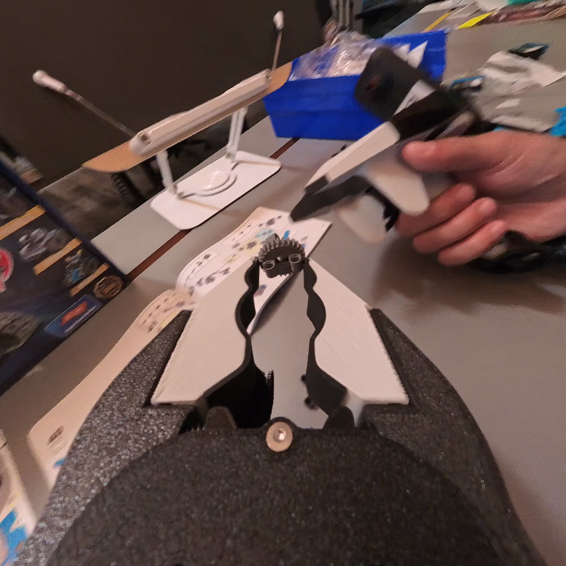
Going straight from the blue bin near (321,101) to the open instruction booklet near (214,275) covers 37.6 cm.
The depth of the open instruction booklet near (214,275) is 28.0 cm.
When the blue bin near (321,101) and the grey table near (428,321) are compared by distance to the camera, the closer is the grey table.
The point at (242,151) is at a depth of 52.9 cm.
